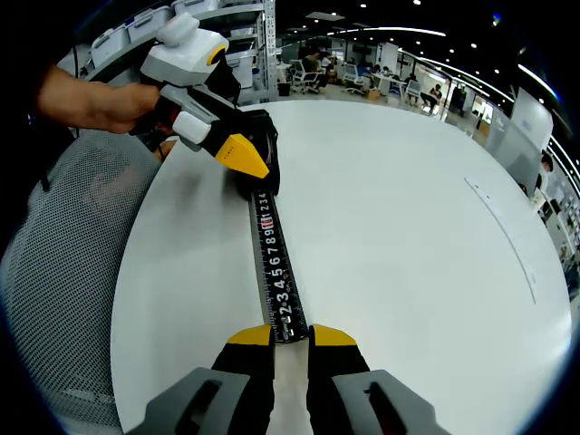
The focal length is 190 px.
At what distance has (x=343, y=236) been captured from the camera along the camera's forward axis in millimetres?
177

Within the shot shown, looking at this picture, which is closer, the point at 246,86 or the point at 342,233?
the point at 342,233

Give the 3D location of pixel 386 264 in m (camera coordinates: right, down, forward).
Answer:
(0.086, 0.030, 0.159)

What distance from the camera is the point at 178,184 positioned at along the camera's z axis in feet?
0.774

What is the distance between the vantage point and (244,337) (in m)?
0.084

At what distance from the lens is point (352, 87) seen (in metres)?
3.436

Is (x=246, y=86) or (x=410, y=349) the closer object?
(x=410, y=349)

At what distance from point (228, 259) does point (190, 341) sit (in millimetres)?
79

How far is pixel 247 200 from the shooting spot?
20.6cm

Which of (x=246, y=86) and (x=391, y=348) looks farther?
(x=246, y=86)

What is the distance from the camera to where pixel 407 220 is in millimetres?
191

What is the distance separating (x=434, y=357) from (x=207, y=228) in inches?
9.75

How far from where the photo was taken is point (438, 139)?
1.266 ft

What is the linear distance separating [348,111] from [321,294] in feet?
1.611

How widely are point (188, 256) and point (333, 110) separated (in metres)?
0.495

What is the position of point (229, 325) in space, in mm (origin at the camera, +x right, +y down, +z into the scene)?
(-47, 72, 127)

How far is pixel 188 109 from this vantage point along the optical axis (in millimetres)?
122

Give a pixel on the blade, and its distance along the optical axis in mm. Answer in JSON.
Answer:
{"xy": [272, 263], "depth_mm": 140}
